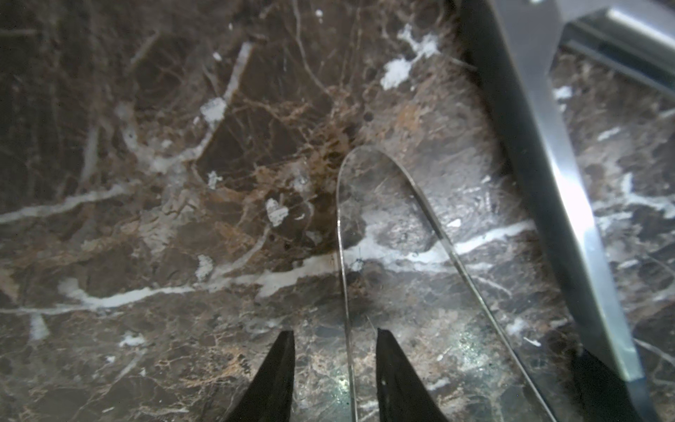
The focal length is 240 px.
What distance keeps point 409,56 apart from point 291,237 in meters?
0.07

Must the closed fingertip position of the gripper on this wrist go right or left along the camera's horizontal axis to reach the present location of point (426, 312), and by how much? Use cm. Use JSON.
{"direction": "right", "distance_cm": 4.1}

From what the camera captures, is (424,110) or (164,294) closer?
(424,110)

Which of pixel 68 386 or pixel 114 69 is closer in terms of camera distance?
pixel 114 69

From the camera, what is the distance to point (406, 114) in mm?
83

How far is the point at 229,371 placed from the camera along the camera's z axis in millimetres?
115

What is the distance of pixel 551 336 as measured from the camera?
111mm

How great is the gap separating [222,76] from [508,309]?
5.75 inches

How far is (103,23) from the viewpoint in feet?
0.24

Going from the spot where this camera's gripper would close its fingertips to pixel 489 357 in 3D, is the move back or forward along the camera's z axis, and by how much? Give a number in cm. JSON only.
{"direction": "forward", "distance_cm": 1.9}

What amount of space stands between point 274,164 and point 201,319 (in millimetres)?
76

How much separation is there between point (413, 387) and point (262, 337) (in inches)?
2.82

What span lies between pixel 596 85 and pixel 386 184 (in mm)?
76

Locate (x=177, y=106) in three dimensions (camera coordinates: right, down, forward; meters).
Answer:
(-0.054, -0.034, 0.082)

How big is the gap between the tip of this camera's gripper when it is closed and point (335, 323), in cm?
1.3

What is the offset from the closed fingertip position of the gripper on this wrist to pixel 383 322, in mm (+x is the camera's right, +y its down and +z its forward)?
(22, -3, 13)

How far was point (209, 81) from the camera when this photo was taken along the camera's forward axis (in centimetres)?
7.9

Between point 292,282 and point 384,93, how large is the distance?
0.08 m

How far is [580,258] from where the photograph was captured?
0.253 feet

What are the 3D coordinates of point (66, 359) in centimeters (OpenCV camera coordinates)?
(-12.9, 6.7, 11.3)

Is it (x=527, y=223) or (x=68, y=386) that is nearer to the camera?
(x=527, y=223)

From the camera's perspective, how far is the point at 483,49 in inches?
2.70

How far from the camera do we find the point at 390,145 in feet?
0.28

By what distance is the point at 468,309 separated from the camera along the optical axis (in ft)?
0.35

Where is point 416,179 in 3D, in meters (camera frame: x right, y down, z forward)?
(0.031, -0.011, 0.089)
